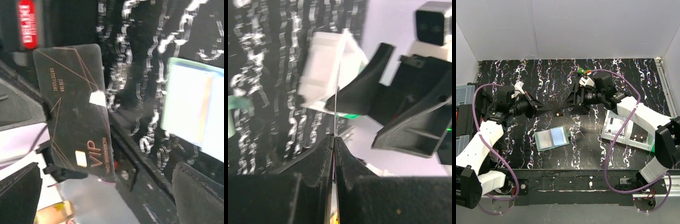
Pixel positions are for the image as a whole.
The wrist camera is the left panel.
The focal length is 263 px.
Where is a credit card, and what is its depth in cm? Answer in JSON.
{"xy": [78, 107], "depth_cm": 16.2}
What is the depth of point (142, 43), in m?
0.41
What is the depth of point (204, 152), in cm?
33.9
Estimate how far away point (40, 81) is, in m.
0.17
